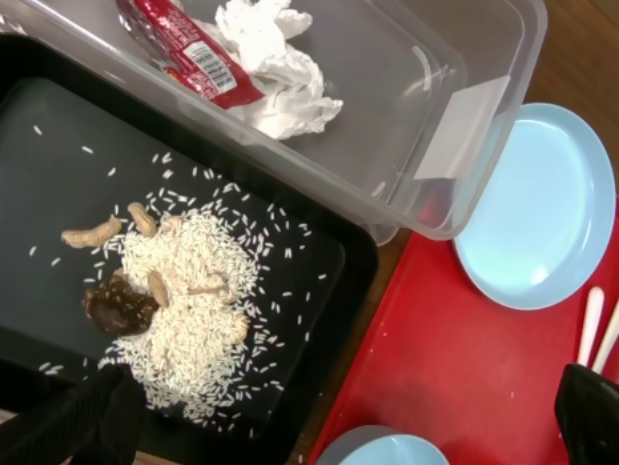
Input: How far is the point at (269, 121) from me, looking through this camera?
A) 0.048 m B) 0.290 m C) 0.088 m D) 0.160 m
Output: B
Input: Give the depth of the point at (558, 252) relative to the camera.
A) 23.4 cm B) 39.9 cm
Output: B
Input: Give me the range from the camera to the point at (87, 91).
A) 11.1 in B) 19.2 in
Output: A
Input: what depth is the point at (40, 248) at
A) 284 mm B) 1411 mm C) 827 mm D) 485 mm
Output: A
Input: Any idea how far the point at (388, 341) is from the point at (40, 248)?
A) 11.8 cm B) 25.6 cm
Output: B
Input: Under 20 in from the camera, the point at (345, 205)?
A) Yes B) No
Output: A
